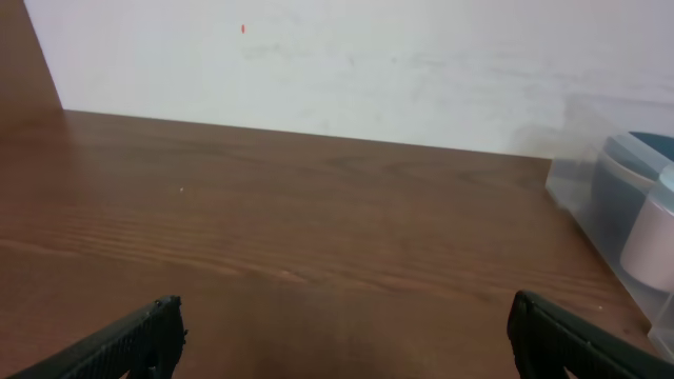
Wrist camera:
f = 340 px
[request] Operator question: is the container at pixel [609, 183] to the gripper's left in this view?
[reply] No
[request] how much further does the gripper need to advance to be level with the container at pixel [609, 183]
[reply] 275 millimeters
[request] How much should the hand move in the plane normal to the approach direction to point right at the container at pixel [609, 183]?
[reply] Right: 304 millimeters / down: 89 millimeters
